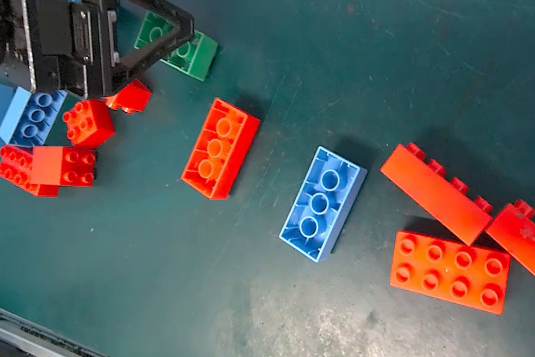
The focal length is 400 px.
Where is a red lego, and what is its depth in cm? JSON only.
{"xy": [466, 215], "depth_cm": 21.3}
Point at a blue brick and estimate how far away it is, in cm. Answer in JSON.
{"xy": [333, 181], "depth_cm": 26.6}
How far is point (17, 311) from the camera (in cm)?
38.3
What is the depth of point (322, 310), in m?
0.273
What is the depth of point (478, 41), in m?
0.249
